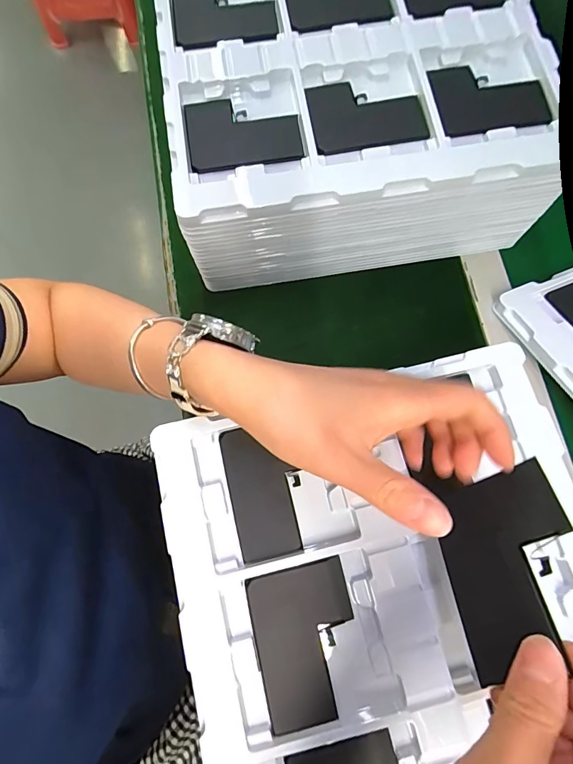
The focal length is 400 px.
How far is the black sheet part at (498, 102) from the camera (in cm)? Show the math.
Edge pixels: (436, 105), (543, 89)
Actual size ≈ 8.8 cm
Size in the image = √((543 − 436)² + (105 − 89)²) = 108 px
Depth = focal length × actual size ÷ size in the image = 400 × 8.8 ÷ 108 = 32.6 cm
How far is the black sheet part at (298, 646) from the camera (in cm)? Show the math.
Edge pixels: (295, 567), (326, 724)
Actual size ≈ 10.4 cm
Size in the image = √((326 − 295)² + (724 − 567)²) = 160 px
Depth = focal length × actual size ÷ size in the image = 400 × 10.4 ÷ 160 = 26.0 cm
